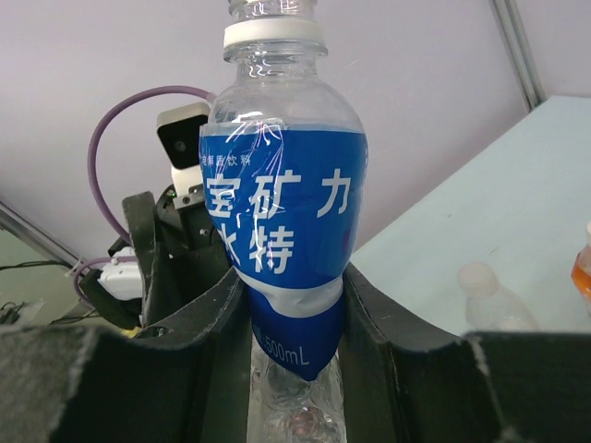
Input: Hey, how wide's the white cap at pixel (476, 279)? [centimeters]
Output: 3.0 centimetres
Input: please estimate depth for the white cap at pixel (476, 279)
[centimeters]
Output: 32.6 centimetres
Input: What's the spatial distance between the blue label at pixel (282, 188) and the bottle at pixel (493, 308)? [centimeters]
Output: 31.2 centimetres
